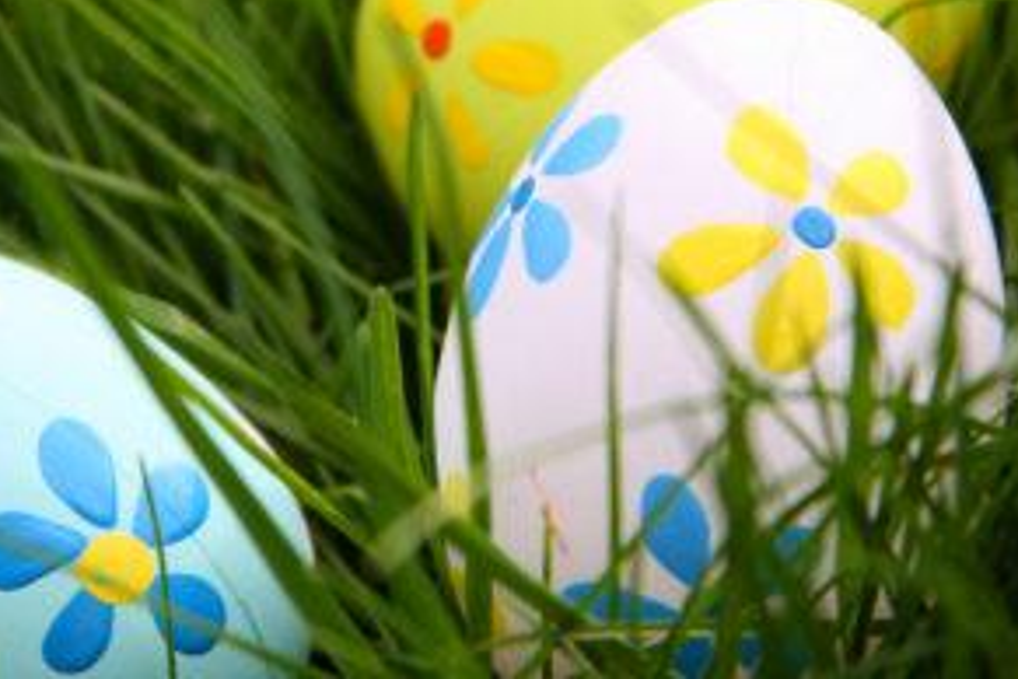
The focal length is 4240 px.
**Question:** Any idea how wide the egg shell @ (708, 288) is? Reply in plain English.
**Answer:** Approximately 4.6 centimeters.

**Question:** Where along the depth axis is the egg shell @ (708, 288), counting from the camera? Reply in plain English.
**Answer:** Roughly 30.4 centimeters.

